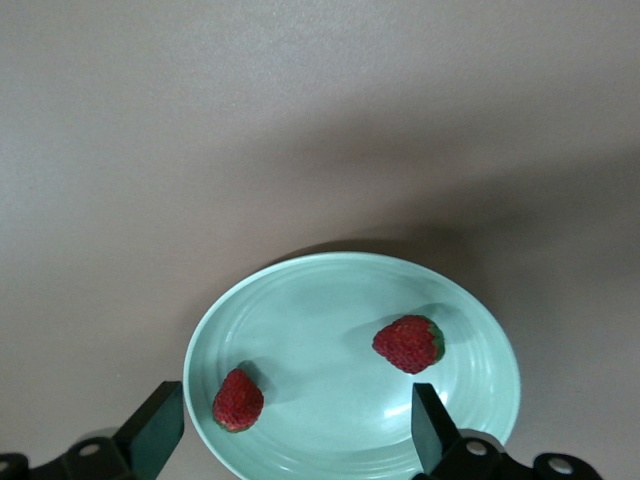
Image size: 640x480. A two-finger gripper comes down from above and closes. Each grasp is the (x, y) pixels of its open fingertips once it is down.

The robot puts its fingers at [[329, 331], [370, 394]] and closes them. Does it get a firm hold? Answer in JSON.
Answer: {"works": false, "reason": "misses"}

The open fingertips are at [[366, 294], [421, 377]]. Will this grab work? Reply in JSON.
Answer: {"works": true}

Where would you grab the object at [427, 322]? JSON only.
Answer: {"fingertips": [[354, 341], [458, 322]]}

